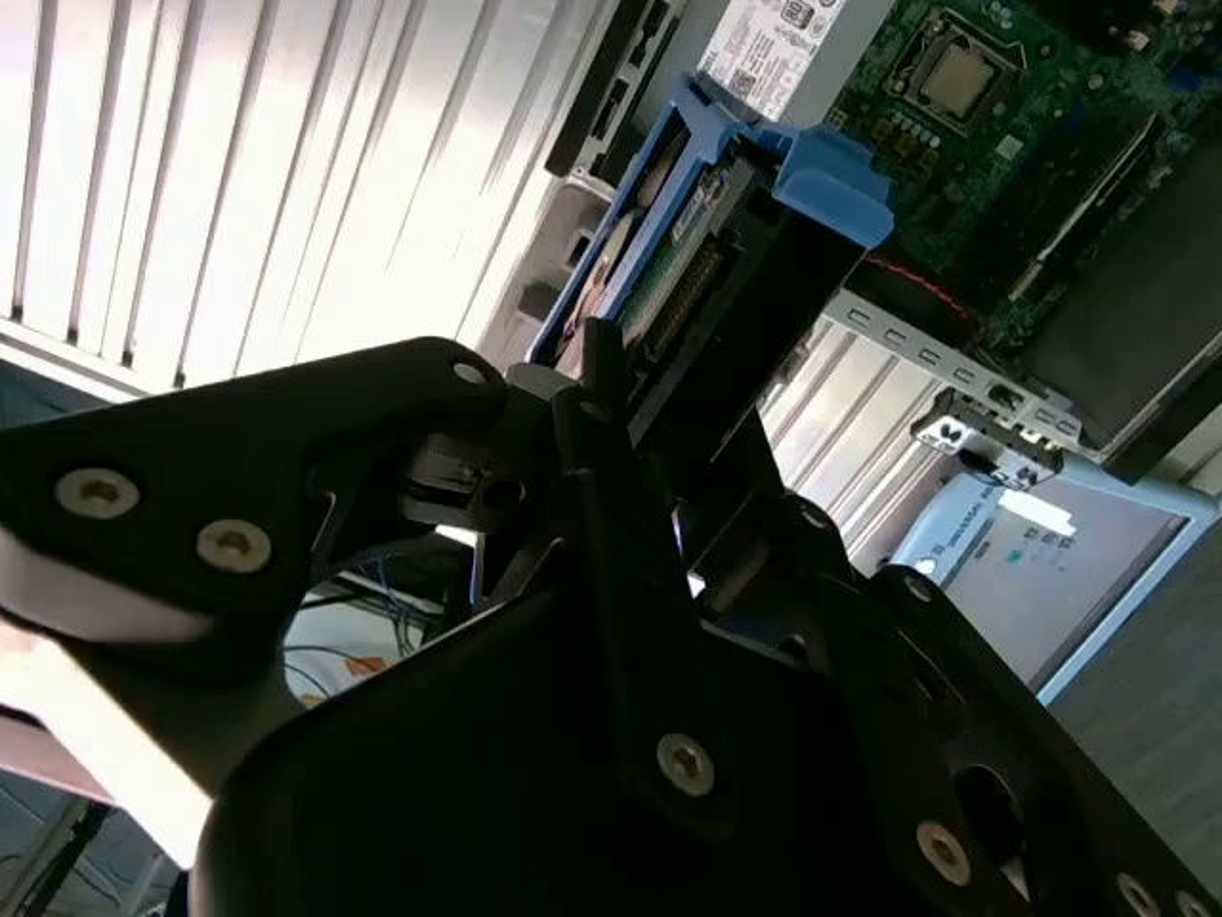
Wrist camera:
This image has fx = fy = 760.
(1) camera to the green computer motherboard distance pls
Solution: 43.1cm
